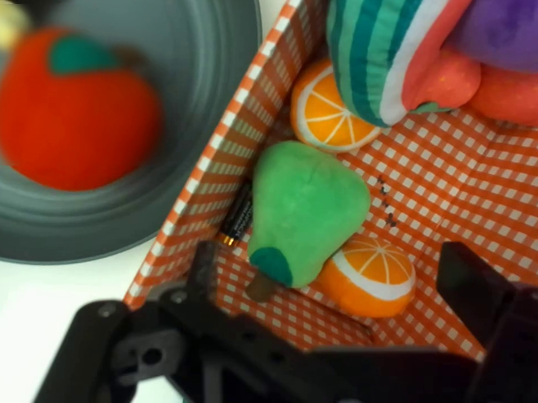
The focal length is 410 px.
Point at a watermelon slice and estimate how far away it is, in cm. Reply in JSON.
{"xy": [374, 61], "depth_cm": 16.9}
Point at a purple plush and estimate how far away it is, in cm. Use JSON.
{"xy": [519, 33], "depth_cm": 16.1}
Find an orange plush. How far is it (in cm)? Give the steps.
Location: (371, 277)
Opposite edges: (344, 310), (396, 248)
Size in pixels = √((396 − 344)² + (310 − 248)²) = 81 px
Actual size ≈ 4.9 cm
Depth = focal length × actual size / size in pixels = 410 × 4.9 / 81 = 24.8 cm
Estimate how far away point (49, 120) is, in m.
0.185
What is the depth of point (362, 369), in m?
0.090
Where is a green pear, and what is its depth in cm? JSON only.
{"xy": [306, 207], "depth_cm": 21.4}
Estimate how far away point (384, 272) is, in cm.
23.2
